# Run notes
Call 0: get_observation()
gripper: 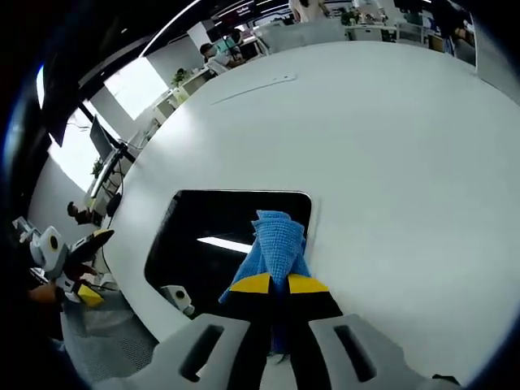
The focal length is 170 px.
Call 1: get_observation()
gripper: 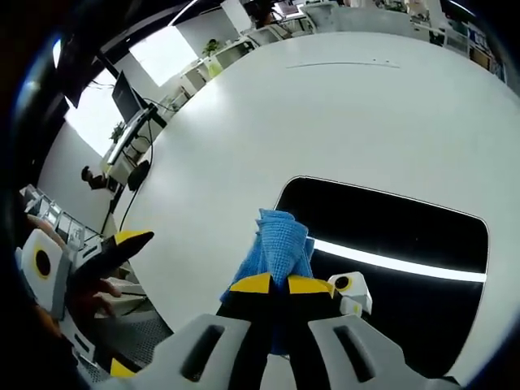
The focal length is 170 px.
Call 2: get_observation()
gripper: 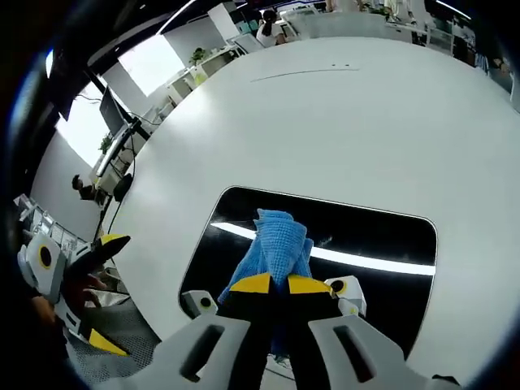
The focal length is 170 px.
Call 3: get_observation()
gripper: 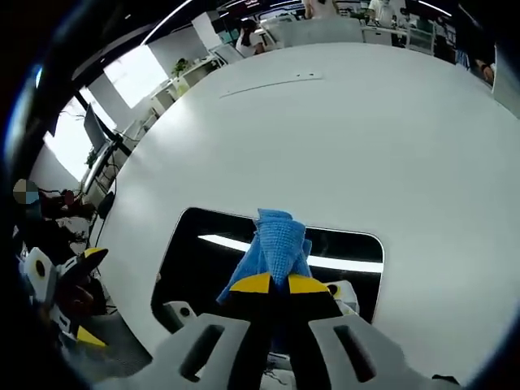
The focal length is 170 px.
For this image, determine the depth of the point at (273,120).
Roughly 256 millimeters.
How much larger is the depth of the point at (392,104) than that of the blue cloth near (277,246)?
The point at (392,104) is 95 millimeters farther back.
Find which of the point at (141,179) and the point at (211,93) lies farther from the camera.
Farther: the point at (211,93)
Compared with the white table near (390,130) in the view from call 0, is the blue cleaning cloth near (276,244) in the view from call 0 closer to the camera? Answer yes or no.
Yes
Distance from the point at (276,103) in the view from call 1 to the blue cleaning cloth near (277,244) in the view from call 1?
roughly 258 millimeters
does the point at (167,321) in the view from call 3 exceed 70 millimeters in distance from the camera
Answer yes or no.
Yes
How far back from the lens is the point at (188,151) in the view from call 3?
It's roughly 299 millimeters from the lens.
